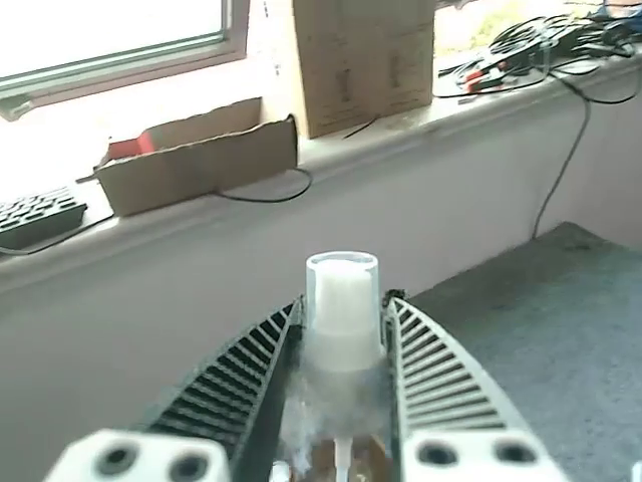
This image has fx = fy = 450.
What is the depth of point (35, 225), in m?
0.42
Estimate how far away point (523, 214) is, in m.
0.73
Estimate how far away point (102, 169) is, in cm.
40.2
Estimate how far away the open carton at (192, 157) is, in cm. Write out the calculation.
Actual size ≈ 18.3 cm
Opposite edges: (101, 184), (295, 128)
Apparent size = √((295 - 101)² + (184 - 128)²) = 202 px
Distance from the camera = focal length × actual size / apparent size = 450 × 18.3 / 202 = 40.8 cm
